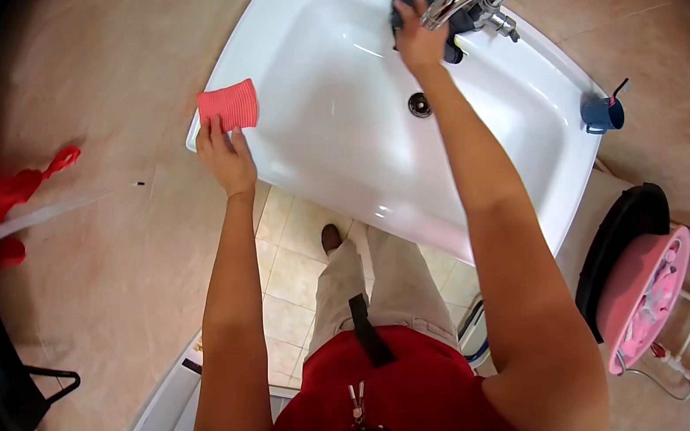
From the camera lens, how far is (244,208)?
420 millimetres

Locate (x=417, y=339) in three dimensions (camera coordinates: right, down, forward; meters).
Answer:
(0.117, 0.208, 0.405)

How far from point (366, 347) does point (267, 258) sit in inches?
40.18

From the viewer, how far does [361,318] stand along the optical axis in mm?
430

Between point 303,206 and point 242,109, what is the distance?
0.871 metres

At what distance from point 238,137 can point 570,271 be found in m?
0.820

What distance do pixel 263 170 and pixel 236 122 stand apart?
10.1 centimetres

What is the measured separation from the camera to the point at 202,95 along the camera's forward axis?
16.44 inches

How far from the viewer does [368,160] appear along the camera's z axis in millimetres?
521

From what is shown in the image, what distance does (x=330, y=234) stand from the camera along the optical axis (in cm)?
126.2

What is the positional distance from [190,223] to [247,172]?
0.284 meters

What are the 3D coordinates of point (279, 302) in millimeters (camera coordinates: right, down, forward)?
(-360, 472, 1390)

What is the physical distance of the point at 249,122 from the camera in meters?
0.435

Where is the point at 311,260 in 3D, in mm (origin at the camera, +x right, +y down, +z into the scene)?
(-174, 232, 1361)

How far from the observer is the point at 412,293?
595mm

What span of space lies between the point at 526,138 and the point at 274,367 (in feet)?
5.984

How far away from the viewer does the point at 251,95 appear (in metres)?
0.424

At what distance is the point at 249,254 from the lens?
0.388m
